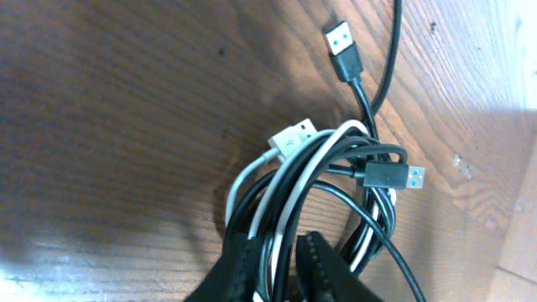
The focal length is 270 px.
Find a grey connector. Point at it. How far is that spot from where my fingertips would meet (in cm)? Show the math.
Where the fingertips would meet: pixel (268, 248), depth ≈ 9.5 cm
Grey connector: pixel (338, 38), depth ≈ 14.0 cm
Ahead = object depth - fingertip depth = 14.0 - 9.5 = 4.5 cm
Right of the fingertips ≈ 3.6 cm
Down from the fingertips ≈ -9.2 cm
Straight-line distance = √(ahead² + right² + down²) = √(4.5² + 3.6² + (-9.2)²) = 10.9 cm
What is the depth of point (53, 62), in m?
0.08
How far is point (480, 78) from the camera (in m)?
0.32
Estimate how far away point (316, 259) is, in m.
0.07
